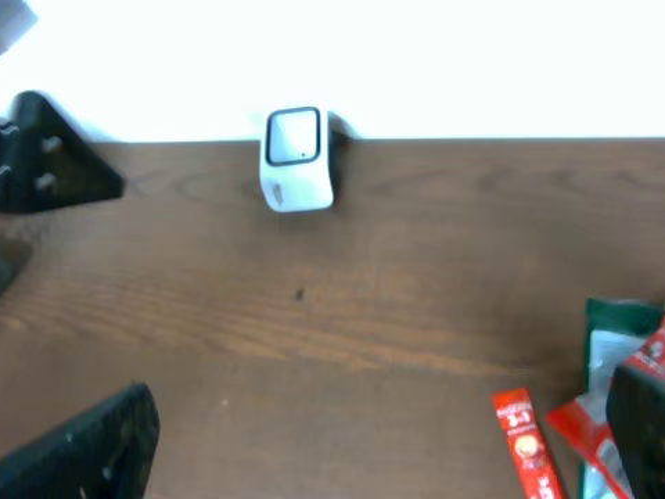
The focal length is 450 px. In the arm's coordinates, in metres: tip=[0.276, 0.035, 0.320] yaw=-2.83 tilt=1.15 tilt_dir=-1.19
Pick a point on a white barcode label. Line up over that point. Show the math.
White barcode label: at (618, 471)
Going straight down, the gripper lands: below the picture
Error right in the picture ≈ 0.048 m
Error up in the picture ≈ -0.012 m (measured in the arm's xy plane; from this camera angle, the point appears above the landing spot)
Picture right, in the arm's axes = (cos(yaw), sin(yaw)) = (cos(-2.83), sin(-2.83)) = (-0.952, -0.307)
Picture up, in the arm's axes = (-sin(yaw), cos(yaw)) = (0.307, -0.952)
Move = error right * picture right + error up * picture up = 0.048 * (-0.952, -0.307) + (-0.012) * (0.307, -0.952) = (-0.049, -0.003) m
New position = tip + move = (0.276, 0.035) + (-0.049, -0.003) = (0.227, 0.032) m
Distance to move = sqrt((-0.049)^2 + (-0.003)^2) = 0.049 m
Lined up to begin with (within 0.02 m)? 0.049 >= 0.02, so no
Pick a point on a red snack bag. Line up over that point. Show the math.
Red snack bag: at (527, 458)
Going straight down, the gripper lands: below the picture
Error right in the picture ≈ 0.084 m
Error up in the picture ≈ 0.076 m
Picture right, in the arm's axes = (cos(yaw), sin(yaw)) = (cos(-2.83), sin(-2.83)) = (-0.952, -0.307)
Picture up, in the arm's axes = (-sin(yaw), cos(yaw)) = (0.307, -0.952)
Move = error right * picture right + error up * picture up = 0.084 * (-0.952, -0.307) + 0.076 * (0.307, -0.952) = (-0.057, -0.098) m
New position = tip + move = (0.276, 0.035) + (-0.057, -0.098) = (0.219, -0.063) m
Distance to move = sqrt((-0.057)^2 + (-0.098)^2) = 0.113 m
Lined up to begin with (within 0.02 m)? 0.113 >= 0.02, so no
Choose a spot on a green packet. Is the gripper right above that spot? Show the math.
Green packet: at (621, 319)
Going straight down, the gripper lands: below the picture
Error right in the picture ≈ 0.199 m
Error up in the picture ≈ 0.201 m
Picture right, in the arm's axes = (cos(yaw), sin(yaw)) = (cos(-2.83), sin(-2.83)) = (-0.952, -0.307)
Picture up, in the arm's axes = (-sin(yaw), cos(yaw)) = (0.307, -0.952)
Move = error right * picture right + error up * picture up = 0.199 * (-0.952, -0.307) + 0.201 * (0.307, -0.952) = (-0.128, -0.252) m
New position = tip + move = (0.276, 0.035) + (-0.128, -0.252) = (0.148, -0.217) m
Distance to move = sqrt((-0.128)^2 + (-0.252)^2) = 0.283 m
Lined up (within 0.02 m)? 0.283 >= 0.02, so no
